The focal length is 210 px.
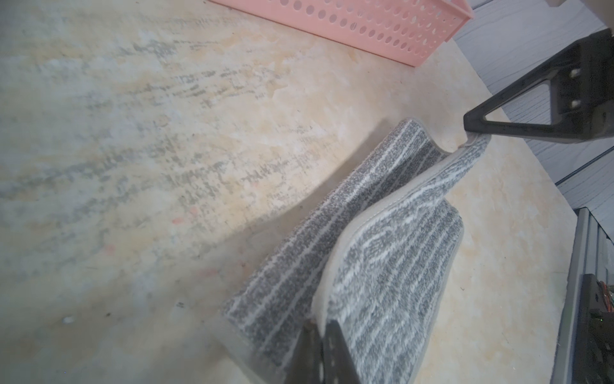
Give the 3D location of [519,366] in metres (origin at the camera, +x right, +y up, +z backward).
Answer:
(0.216, -0.162, -0.222)

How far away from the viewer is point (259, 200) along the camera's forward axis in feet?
0.52

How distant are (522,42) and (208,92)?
0.63 metres

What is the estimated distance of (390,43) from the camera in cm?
28.9

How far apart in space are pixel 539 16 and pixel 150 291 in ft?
2.35

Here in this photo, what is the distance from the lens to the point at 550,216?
385 millimetres

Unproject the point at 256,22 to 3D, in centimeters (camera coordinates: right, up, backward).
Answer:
(-5.6, 16.9, -21.8)

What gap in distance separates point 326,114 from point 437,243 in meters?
0.16

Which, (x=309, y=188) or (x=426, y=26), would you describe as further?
(x=426, y=26)

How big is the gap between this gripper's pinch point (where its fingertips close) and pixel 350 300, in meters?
0.03

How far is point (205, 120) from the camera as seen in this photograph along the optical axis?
0.524 ft

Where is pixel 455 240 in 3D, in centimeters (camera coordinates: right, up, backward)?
(15.2, -4.0, -22.8)

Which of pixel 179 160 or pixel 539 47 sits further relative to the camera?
pixel 539 47

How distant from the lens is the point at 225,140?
16.2 cm

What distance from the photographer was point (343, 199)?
16.8 centimetres

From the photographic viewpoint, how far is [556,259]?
341 mm

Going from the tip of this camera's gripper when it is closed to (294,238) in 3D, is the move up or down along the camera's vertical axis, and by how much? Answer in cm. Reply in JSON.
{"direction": "up", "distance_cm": 2.7}

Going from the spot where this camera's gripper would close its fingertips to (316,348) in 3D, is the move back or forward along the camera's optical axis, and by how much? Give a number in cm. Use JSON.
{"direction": "back", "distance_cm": 2.3}

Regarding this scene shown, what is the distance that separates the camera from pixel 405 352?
15.4cm

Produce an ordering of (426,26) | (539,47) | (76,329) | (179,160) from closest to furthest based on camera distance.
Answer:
1. (76,329)
2. (179,160)
3. (426,26)
4. (539,47)

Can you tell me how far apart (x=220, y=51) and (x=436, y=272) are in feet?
0.87

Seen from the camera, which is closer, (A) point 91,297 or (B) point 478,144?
(A) point 91,297

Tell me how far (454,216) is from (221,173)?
0.24 meters

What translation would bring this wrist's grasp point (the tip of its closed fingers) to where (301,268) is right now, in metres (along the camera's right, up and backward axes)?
(-0.007, 0.011, -0.038)

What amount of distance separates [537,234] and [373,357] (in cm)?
37.5

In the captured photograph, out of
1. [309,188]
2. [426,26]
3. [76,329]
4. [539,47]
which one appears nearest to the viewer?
[76,329]

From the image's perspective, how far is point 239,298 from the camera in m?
0.12
